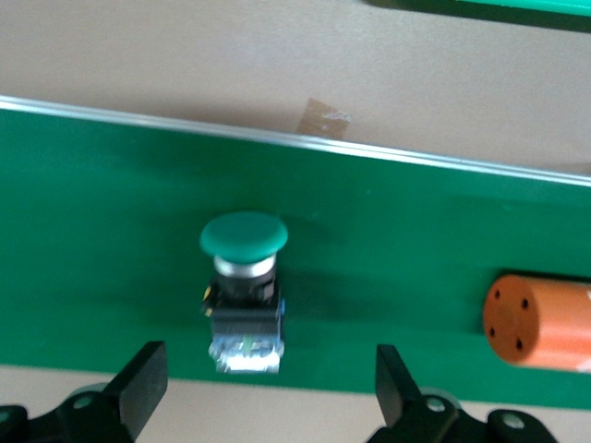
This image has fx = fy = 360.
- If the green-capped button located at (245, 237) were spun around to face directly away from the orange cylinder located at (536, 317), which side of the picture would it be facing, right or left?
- left
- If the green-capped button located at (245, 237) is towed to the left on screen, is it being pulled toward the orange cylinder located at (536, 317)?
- no
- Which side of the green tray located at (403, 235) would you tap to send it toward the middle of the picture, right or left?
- right
